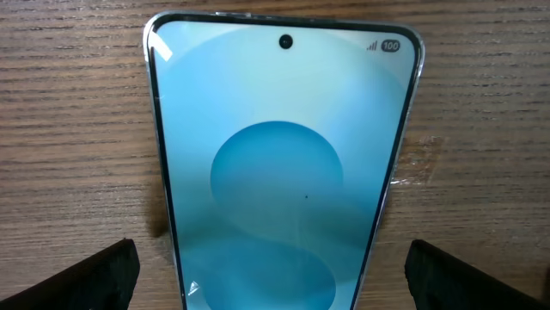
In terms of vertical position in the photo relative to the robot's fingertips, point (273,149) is further up.
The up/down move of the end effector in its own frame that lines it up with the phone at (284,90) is 2 in up.
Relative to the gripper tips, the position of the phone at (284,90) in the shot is higher.
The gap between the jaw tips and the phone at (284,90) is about 2 in.
